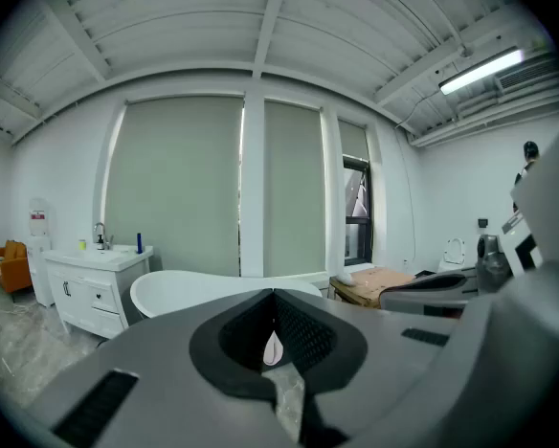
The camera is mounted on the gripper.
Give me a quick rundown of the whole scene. It's a fisheye view of a white-walled room with exposed ceiling beams and tall windows, mostly covered by green-grey blinds. A white sink cabinet is on the left, a bathtub is in the middle, and there's a wooden-looking surface and some equipment on the right. The grey and black gripper fills the lower part of the frame.
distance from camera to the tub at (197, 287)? It's about 1.09 meters away.
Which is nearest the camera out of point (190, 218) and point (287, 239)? The closer one is point (190, 218).
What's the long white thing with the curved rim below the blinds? It's a bathtub.
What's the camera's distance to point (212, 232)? It's roughly 1.35 meters from the lens.
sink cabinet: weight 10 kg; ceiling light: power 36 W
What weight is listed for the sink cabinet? The sink cabinet's listed weight is 10 kg.
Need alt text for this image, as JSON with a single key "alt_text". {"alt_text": "Wide-angle view from a gripper of a white room with a bathtub, a sink cabinet and tall windows with green-grey blinds."}
